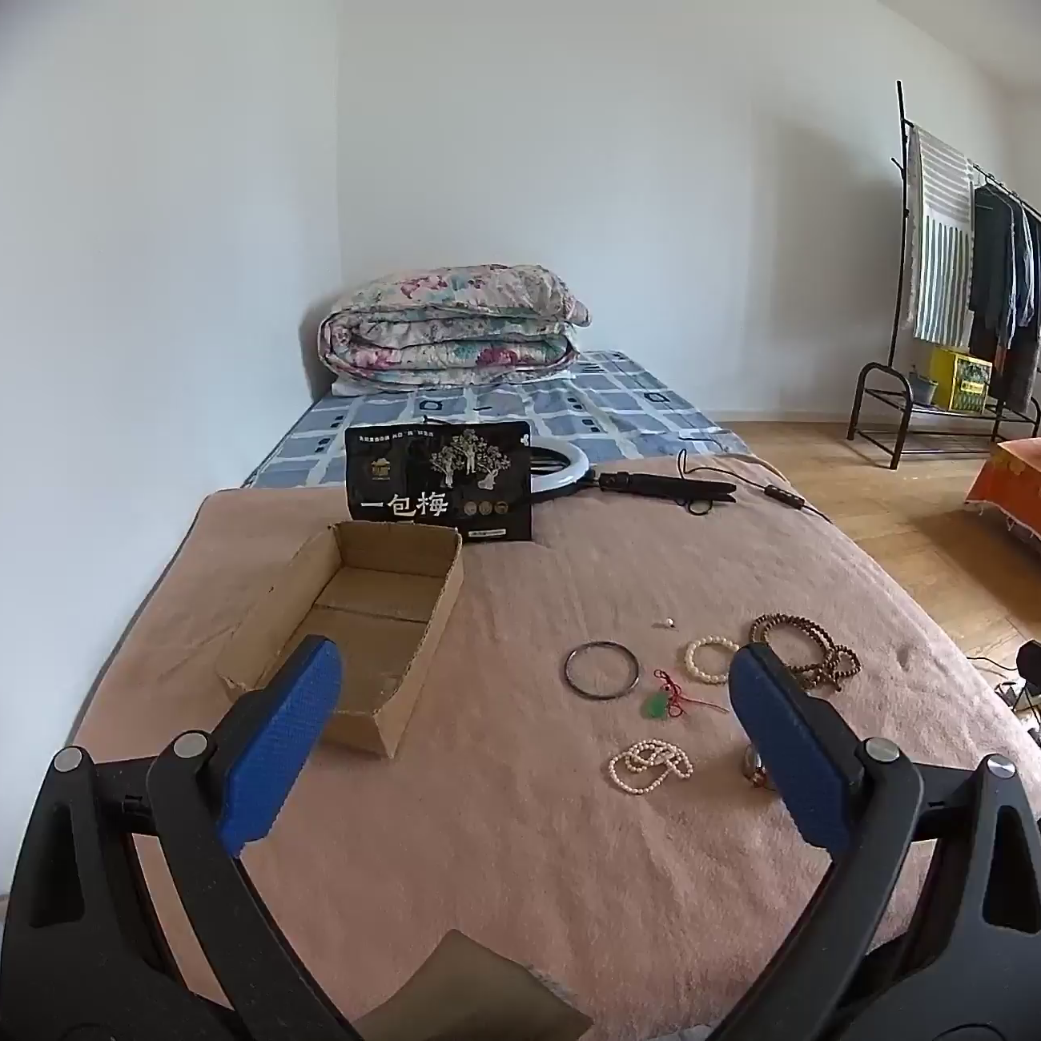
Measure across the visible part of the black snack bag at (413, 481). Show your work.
Real size ≈ 23.6 cm
Endpoints: (346, 483), (530, 480)
Size in the image = √((530 - 346)² + (483 - 480)²) = 184 px
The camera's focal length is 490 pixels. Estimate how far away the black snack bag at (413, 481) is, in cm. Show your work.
Depth = focal length · real size / size in the image = 490 · 23.6 / 184 = 62.8 cm
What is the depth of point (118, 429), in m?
0.460
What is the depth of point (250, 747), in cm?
6.9
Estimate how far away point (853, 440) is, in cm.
190.2
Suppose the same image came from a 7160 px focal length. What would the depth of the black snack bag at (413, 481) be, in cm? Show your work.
Depth = focal length · real size / size in the image = 7160 · 23.6 / 184 = 918.3 cm
